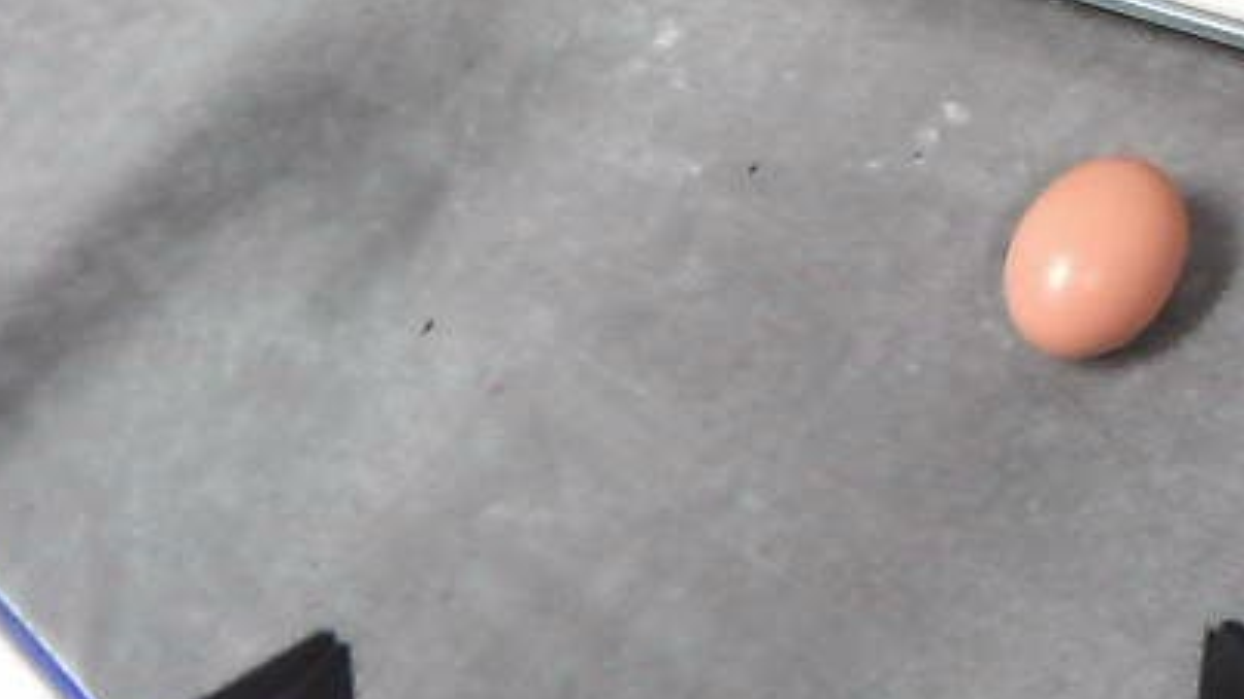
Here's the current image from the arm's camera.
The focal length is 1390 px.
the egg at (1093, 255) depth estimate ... 14.0 inches
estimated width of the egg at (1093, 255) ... 2.2 inches
